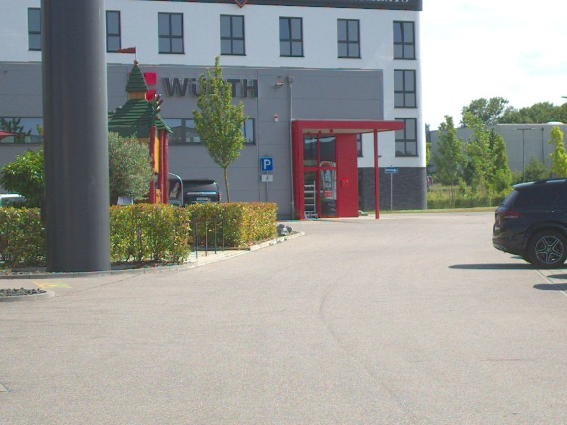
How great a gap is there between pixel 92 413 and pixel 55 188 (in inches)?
886

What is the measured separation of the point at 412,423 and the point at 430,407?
3.14 ft

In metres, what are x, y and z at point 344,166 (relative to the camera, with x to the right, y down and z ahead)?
(2.88, -2.16, 79.43)

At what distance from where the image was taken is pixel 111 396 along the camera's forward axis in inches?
522

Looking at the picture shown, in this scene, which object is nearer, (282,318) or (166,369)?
(166,369)

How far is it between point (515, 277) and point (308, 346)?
12686mm

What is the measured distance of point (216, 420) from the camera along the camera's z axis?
11.9 meters

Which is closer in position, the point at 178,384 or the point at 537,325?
the point at 178,384

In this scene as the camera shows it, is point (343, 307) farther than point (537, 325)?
Yes

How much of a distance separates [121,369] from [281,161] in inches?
2301

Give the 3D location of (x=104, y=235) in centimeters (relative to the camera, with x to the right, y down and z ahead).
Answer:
(-334, 43, 3137)

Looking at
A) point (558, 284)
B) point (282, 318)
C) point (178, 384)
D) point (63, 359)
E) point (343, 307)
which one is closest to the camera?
point (178, 384)

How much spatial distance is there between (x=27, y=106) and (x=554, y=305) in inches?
1893

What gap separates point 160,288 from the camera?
26.7m

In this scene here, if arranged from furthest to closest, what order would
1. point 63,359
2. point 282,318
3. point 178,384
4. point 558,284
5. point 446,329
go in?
point 558,284 > point 282,318 > point 446,329 > point 63,359 > point 178,384

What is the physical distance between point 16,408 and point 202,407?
1386 millimetres

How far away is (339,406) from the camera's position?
41.3 feet

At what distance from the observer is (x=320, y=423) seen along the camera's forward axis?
11.6 meters

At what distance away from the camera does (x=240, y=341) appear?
1818cm

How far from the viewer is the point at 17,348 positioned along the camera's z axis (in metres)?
17.4

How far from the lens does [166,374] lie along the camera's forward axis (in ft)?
48.9

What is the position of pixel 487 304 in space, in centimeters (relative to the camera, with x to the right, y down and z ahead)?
(289, 129, 2369)

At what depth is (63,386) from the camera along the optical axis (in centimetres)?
1402
